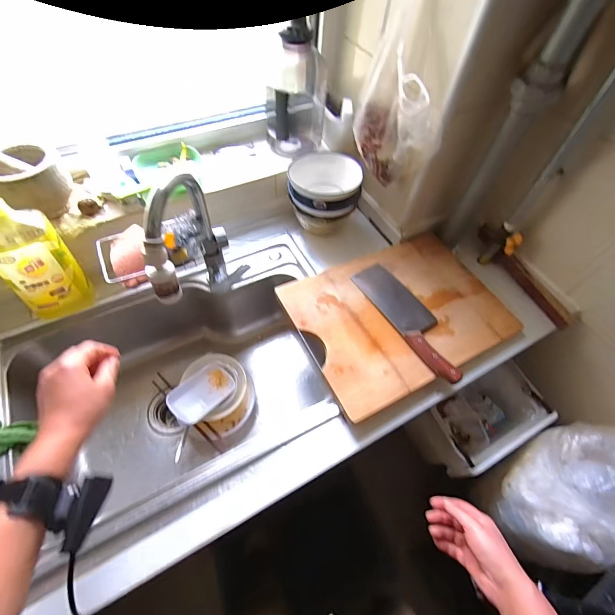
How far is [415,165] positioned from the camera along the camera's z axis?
684mm

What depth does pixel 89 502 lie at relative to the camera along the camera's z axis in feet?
1.123

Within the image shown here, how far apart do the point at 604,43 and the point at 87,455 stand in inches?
45.91

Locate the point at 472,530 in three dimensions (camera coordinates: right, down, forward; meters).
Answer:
(0.226, 0.306, 0.455)

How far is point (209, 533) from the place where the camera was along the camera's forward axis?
0.519 meters

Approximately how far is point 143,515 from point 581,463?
809 millimetres

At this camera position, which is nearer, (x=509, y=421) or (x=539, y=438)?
(x=539, y=438)

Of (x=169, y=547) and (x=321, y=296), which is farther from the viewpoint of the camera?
(x=321, y=296)

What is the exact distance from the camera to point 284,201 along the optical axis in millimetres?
853

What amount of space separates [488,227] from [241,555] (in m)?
1.259

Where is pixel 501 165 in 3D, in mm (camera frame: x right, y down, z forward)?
(397, -291, 681)

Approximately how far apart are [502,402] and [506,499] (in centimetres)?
25.5

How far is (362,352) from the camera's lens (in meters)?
0.643

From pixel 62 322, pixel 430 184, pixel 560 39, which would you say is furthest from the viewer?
pixel 430 184

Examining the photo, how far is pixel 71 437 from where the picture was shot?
0.353 metres

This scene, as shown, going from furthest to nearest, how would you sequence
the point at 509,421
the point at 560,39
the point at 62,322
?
the point at 509,421 → the point at 62,322 → the point at 560,39

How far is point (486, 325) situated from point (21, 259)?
0.889m

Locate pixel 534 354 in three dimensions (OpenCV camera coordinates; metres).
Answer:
(0.589, 0.123, 0.862)

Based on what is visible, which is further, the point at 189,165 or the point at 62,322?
the point at 189,165

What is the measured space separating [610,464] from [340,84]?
102.0 centimetres

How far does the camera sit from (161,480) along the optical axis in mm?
706

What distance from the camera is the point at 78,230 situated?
0.658m

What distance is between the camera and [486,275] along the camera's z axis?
828 mm
